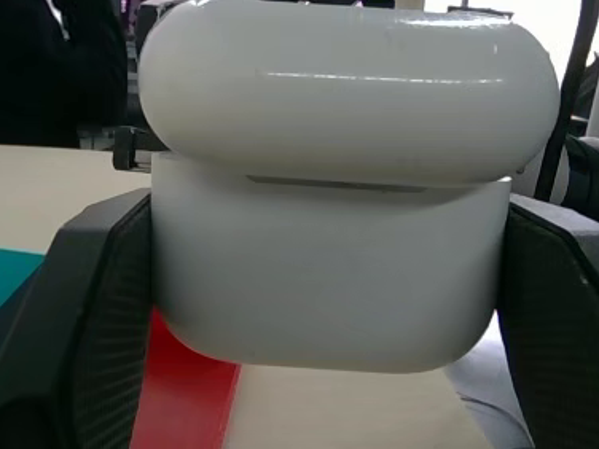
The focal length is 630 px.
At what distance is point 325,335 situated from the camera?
8.8 centimetres

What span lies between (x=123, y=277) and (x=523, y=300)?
52mm

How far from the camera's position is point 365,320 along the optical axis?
8.8cm

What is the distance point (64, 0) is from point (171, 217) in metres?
0.909

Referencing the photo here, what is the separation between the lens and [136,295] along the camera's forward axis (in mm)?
83

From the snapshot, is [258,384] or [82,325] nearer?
[82,325]

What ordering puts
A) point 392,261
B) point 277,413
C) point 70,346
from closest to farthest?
point 70,346
point 392,261
point 277,413

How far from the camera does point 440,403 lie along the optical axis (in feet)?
1.232

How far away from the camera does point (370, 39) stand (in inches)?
2.99

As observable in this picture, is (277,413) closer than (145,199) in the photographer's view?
No

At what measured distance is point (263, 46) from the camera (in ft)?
0.244

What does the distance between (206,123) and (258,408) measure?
0.289 metres

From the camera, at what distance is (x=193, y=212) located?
8.4 centimetres

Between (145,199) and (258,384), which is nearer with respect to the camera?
(145,199)

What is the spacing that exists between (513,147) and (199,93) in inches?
1.51

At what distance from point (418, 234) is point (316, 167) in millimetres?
17

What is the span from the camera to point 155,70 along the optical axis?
76 mm

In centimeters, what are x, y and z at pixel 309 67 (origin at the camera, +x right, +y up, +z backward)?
(0.1, 1.9, -7.3)

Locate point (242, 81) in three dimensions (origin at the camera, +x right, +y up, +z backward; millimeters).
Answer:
(-7, 17, -73)

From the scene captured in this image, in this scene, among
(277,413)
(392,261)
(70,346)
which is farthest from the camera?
(277,413)

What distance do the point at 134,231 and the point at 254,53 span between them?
28mm

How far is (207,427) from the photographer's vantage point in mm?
315

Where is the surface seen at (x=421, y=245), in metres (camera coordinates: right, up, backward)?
(0.016, -0.003, -0.085)
